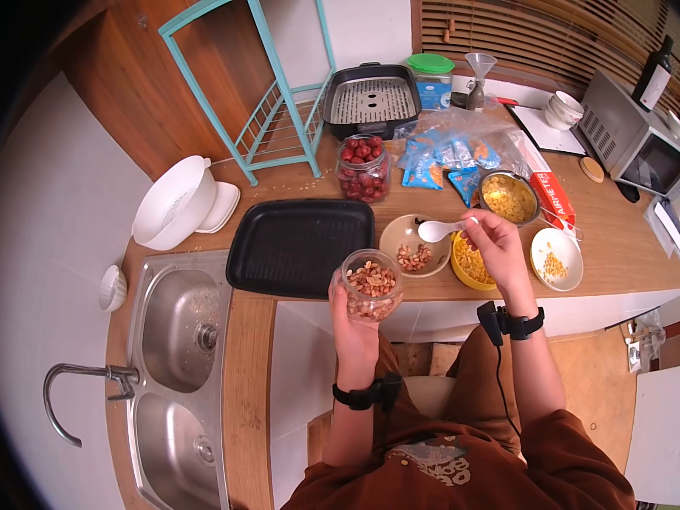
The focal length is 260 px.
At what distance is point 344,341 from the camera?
35.5cm

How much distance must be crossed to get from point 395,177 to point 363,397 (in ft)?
1.554

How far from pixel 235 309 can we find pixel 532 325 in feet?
1.834

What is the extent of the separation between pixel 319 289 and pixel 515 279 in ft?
1.162

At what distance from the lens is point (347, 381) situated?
0.355m

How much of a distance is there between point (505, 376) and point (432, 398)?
1.101 ft

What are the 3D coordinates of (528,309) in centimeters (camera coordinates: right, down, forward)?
(25.0, 7.0, 27.6)

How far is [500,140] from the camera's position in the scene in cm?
51.5

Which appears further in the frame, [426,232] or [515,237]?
[426,232]

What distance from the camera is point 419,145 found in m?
0.593

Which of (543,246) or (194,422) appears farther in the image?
(194,422)

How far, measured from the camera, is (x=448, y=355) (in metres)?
1.058

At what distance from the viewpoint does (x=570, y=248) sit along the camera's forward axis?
1.388ft

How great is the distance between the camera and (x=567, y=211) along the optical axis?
1.402 ft

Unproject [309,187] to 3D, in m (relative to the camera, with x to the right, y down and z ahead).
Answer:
(-0.078, -0.169, 0.638)

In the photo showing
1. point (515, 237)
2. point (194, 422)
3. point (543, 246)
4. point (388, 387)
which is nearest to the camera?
point (515, 237)

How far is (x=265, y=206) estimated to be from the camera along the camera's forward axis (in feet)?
2.016

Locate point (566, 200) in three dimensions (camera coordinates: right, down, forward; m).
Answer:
(0.529, -0.148, 0.437)

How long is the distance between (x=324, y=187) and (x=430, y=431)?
622 millimetres

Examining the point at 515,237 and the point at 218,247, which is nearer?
the point at 515,237

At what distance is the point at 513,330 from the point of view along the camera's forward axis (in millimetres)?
295

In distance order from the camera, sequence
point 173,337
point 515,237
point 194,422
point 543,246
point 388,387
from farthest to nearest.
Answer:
point 173,337 → point 194,422 → point 543,246 → point 388,387 → point 515,237

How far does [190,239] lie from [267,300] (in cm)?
34.0
